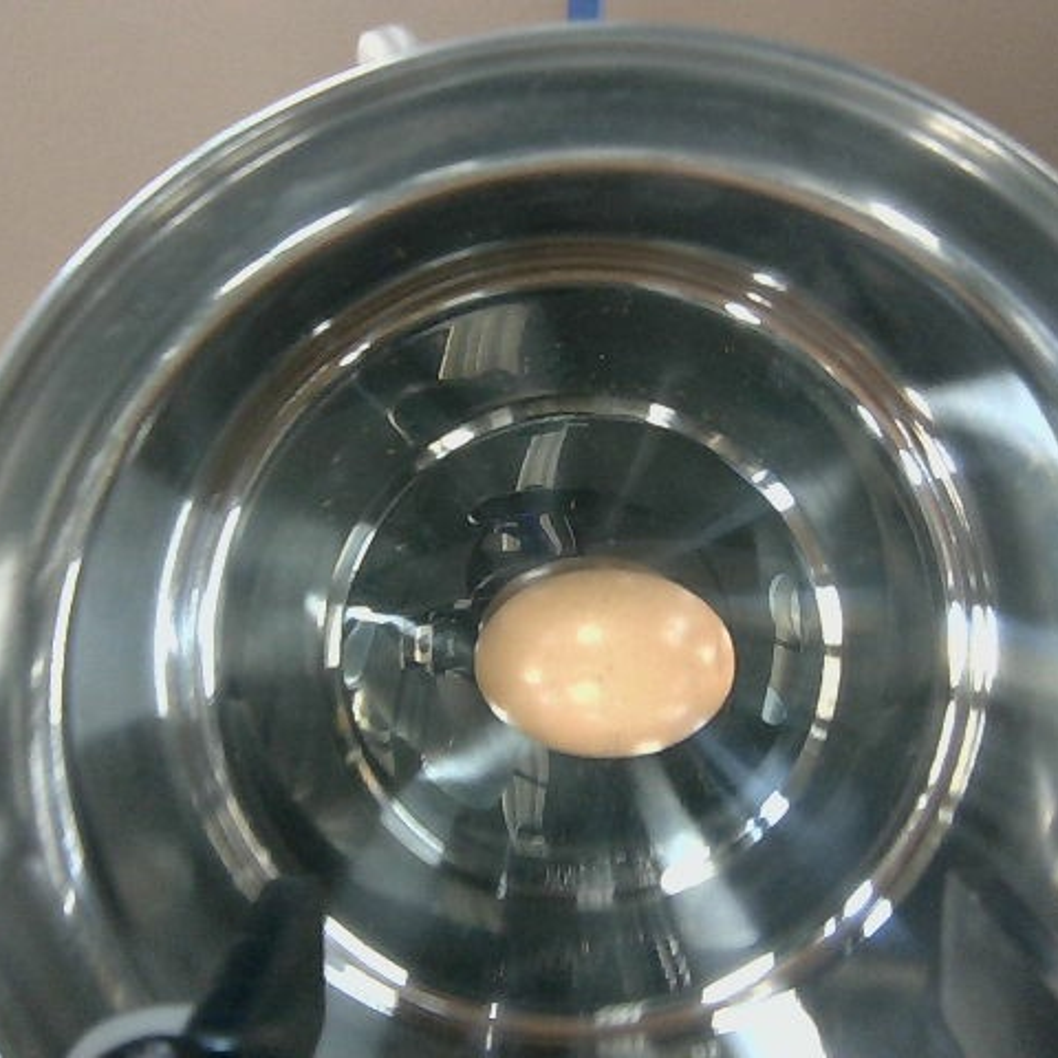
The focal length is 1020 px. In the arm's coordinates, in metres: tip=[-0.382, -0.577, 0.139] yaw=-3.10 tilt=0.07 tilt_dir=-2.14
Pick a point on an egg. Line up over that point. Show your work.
Egg: pixel (602, 660)
Spot straight below the gripper: (589, 771)
Error right in the picture ≈ 0.002 m
Error up in the picture ≈ 0.027 m
Picture right, in the arm's axes = (cos(yaw), sin(yaw)) = (cos(-3.10), sin(-3.10)) = (-0.999, -0.042)
Picture up, in the arm's axes = (-sin(yaw), cos(yaw)) = (0.042, -0.999)
Move = error right × picture right + error up × picture up = 0.002 × (-0.999, -0.042) + 0.027 × (0.042, -0.999) = (-0.001, -0.027) m
Goal = tip + move = (-0.382, -0.577) + (-0.001, -0.027) = (-0.383, -0.604) m
Length of the move = √((-0.001)² + (-0.027)²) = 0.027 m
Already lined up (within 0.02 m)? 0.027 ≥ 0.02, so no
